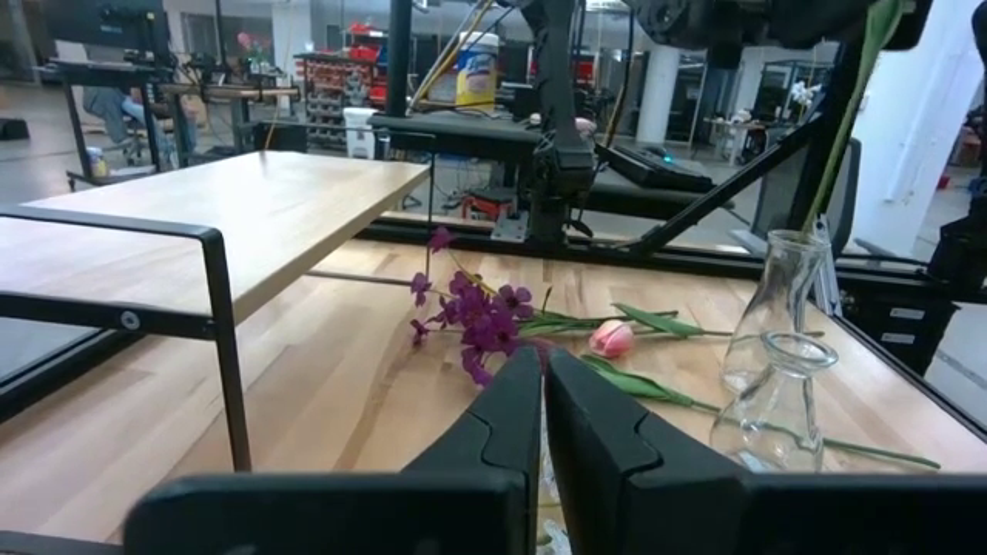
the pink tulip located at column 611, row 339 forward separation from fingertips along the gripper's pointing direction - 0.334 m
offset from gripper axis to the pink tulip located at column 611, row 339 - right by 0.097 m / down by 0.159 m
